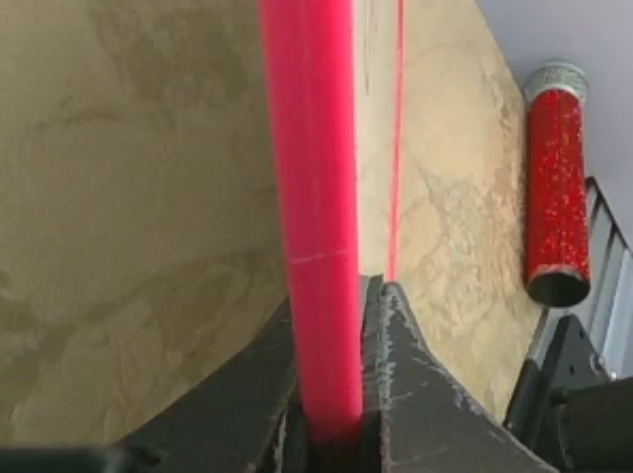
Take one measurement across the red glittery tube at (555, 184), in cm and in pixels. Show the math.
Actual span ≈ 3.7 cm
Endpoints: (529, 184), (582, 184)
Apparent span = 582 − 529 = 53 px
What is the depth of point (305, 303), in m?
0.085
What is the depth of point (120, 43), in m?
0.291
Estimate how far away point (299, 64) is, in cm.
6.8
